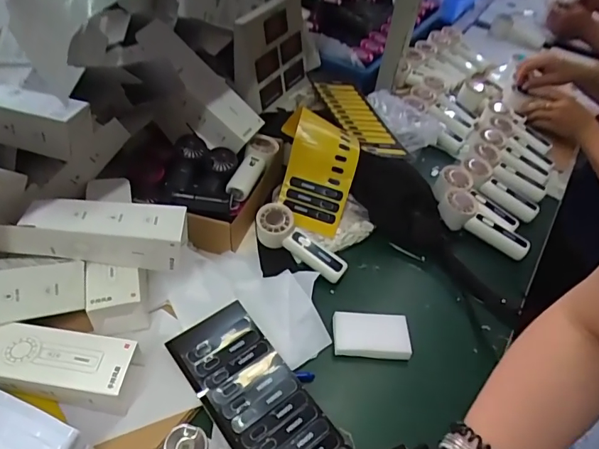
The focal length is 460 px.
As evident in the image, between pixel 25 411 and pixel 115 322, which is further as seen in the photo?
pixel 115 322

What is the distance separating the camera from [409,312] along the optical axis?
0.700m

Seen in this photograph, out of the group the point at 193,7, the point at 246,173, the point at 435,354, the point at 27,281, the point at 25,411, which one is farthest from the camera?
the point at 193,7

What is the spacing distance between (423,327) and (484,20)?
1419 millimetres

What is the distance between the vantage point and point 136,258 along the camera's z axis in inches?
22.24

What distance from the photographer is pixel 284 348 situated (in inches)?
23.58

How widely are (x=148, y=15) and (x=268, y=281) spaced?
57.4 cm

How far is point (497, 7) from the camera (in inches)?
70.99

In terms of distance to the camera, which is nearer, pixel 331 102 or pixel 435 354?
pixel 435 354

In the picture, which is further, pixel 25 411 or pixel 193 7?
pixel 193 7

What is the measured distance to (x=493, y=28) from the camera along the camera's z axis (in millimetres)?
1613

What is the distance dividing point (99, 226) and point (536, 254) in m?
0.688

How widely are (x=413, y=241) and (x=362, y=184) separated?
0.422 ft

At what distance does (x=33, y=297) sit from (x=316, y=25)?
0.956 m

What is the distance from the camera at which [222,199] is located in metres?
0.710

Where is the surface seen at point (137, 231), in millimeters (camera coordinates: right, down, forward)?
(-192, 8, 535)

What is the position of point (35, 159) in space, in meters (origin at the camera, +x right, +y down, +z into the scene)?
(-0.371, -0.092, 0.628)

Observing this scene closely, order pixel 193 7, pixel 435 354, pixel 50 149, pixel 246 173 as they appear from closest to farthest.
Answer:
1. pixel 50 149
2. pixel 435 354
3. pixel 246 173
4. pixel 193 7

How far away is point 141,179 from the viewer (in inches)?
29.45

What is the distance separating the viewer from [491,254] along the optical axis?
78.6 cm

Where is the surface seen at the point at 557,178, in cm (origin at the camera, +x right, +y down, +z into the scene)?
(51.3, -9.1, 94.9)

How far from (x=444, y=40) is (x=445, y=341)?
2.959ft

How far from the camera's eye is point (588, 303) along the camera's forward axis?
1.165ft
